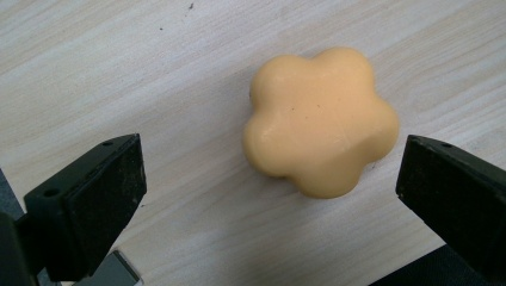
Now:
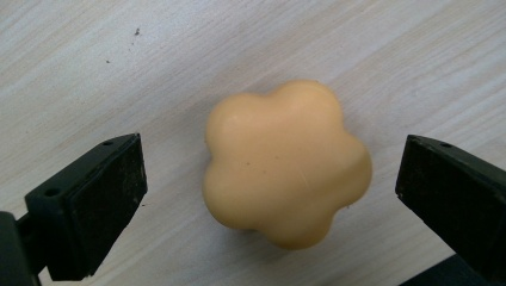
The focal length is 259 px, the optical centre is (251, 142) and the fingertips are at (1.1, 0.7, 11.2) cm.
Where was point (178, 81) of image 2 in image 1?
[222, 52]
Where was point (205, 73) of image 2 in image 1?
[248, 47]
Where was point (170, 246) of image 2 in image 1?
[195, 205]
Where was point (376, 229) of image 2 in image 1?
[392, 203]
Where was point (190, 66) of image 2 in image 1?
[234, 39]
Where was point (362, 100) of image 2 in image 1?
[384, 83]
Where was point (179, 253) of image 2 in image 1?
[204, 213]
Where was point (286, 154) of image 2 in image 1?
[325, 107]
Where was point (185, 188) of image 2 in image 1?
[217, 149]
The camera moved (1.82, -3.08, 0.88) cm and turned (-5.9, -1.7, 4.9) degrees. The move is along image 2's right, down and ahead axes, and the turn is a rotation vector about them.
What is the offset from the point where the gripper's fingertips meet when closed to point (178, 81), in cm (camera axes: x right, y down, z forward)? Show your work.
In image 1: (222, 52)
Lens distortion: small
With the camera's turn undone = (222, 52) rotated by (5.9, 1.7, -4.9) degrees = (220, 24)
Shift in y = 24 − 81 = -57 px
Pixels from centre = 24 − 142 = -118 px
Depth = (focal length × move down − pixels from centre × move ahead) / shift = (259 × (-3.08) − (-118) × 0.88) / (-57) = (-797.72 − (-103.84)) / (-57) = -693.88 / (-57) = 12.2 cm
Right of the camera = (x − centre x) × depth / focal length = (178 − 251) × 12.2 / 259 = -3.4 cm
Down from the camera = (y − centre y) × depth / focal length = (81 − 142) × 12.2 / 259 = -2.9 cm
Offset = (right, down, depth) − fingertips = (-3.4, -2.9, 12.2) − (1.1, 0.7, 11.2) = (-4.5, -3.6, 1.0) cm
Between the fingers? no
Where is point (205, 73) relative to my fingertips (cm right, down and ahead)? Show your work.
In image 1: (248, 47)
Lens distortion: small
With the camera's turn undone = (248, 47) rotated by (5.9, 1.7, -4.9) degrees = (246, 16)
Shift in y = 16 − 73 = -57 px
Pixels from centre = 16 − 142 = -126 px
Depth = (focal length × move down − pixels from centre × move ahead) / shift = (259 × (-3.08) − (-126) × 0.88) / (-57) = (-797.72 − (-110.88)) / (-57) = -686.84 / (-57) = 12.0 cm
Right of the camera = (x − centre x) × depth / focal length = (205 − 251) × 12.0 / 259 = -2.1 cm
Down from the camera = (y − centre y) × depth / focal length = (73 − 142) × 12.0 / 259 = -3.2 cm
Offset = (right, down, depth) − fingertips = (-2.1, -3.2, 12.0) − (1.1, 0.7, 11.2) = (-3.2, -3.9, 0.8) cm
Between the fingers? no
